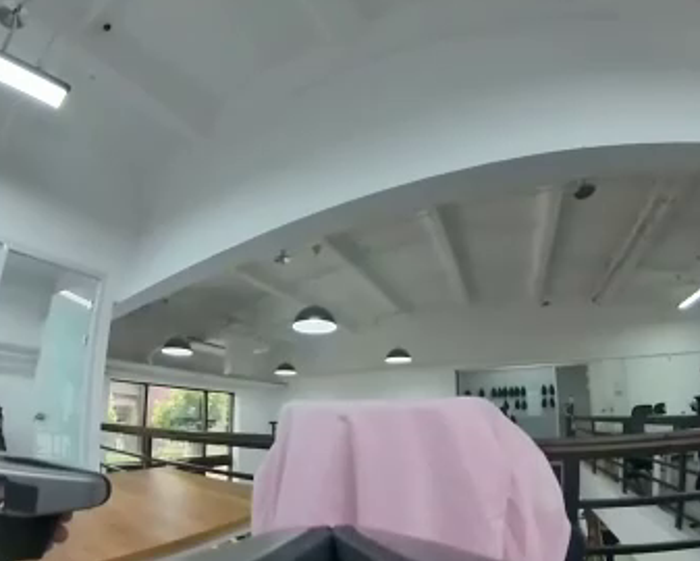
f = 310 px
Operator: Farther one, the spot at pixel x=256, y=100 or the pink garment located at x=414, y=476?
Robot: spot at pixel x=256, y=100
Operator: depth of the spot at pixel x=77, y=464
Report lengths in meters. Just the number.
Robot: 1.967
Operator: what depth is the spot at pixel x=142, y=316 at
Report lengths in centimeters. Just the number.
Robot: 563.3
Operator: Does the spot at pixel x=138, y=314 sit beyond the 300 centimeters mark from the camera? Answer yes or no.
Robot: yes
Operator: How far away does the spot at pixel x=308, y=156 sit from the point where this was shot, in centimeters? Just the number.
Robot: 215.4
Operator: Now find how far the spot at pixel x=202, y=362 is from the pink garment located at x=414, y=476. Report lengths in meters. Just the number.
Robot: 6.646
